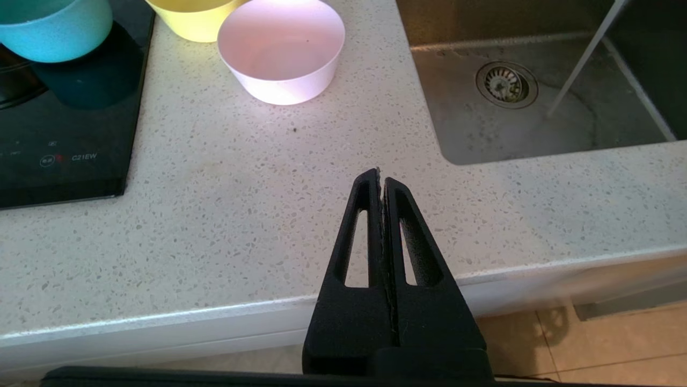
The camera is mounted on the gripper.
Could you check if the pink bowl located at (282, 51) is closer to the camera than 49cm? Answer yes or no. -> Yes.
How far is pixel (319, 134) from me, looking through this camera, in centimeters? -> Around 33.1cm.
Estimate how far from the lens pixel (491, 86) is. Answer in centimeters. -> That's 59.8cm.
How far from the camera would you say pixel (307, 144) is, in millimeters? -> Around 327mm.
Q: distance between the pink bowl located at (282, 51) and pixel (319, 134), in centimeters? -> It comes to 10.7cm.
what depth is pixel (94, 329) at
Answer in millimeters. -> That's 268mm.
